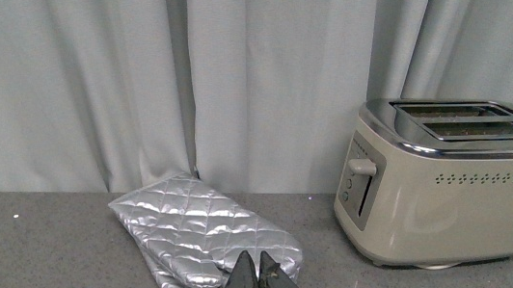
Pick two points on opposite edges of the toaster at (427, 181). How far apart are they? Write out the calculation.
Physical span ≈ 22.8 cm
Edges: (427, 101), (427, 267)
Span in the image = 267 - 101 = 166 px
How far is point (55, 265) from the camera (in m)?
0.508
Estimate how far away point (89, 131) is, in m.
0.610
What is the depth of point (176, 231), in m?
0.528
